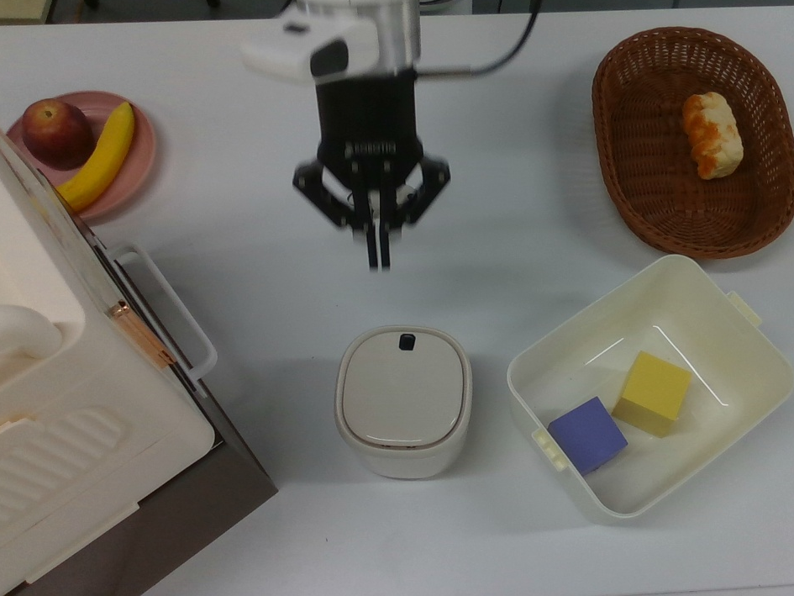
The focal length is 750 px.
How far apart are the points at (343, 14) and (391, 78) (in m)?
0.062
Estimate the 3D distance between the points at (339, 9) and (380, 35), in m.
0.031
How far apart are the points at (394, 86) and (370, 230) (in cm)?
13.5
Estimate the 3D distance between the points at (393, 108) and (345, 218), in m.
0.110
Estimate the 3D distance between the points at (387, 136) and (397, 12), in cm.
9.0
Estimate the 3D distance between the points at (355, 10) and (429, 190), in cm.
15.9
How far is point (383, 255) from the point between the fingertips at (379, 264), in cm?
1.9
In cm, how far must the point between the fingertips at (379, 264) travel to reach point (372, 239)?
3.3
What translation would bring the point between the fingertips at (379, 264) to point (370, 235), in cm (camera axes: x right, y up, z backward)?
-0.3, 2.3, 2.8
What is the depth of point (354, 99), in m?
0.542
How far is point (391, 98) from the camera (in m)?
0.548
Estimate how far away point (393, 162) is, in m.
0.589
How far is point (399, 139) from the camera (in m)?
0.587
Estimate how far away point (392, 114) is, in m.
0.555
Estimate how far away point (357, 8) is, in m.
0.501
